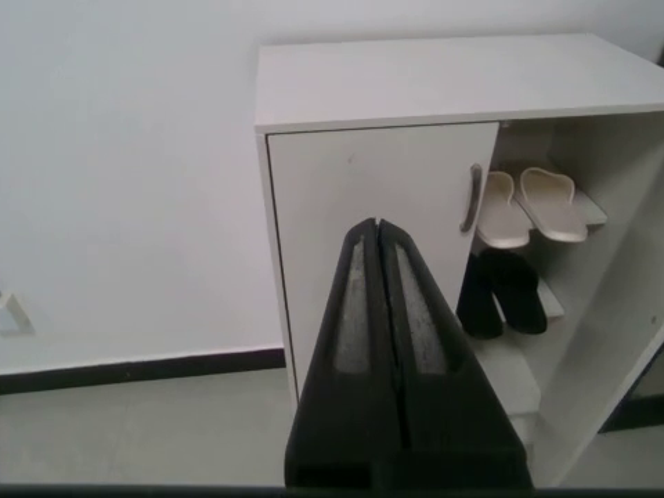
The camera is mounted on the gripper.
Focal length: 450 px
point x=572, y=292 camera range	29.1 inches
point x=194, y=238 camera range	32.1 inches
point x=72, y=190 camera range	28.8 inches
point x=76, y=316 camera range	35.6 inches
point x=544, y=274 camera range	32.3 inches
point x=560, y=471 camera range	33.3 inches
